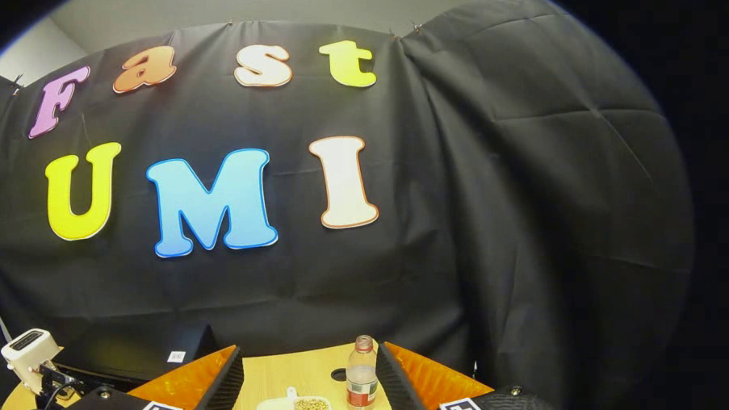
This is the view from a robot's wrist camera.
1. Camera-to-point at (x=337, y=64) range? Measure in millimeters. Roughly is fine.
786 mm
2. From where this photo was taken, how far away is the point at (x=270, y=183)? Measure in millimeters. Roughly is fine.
641 mm
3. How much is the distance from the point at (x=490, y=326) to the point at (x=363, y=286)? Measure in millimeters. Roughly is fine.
404 mm
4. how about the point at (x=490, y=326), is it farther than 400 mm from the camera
yes
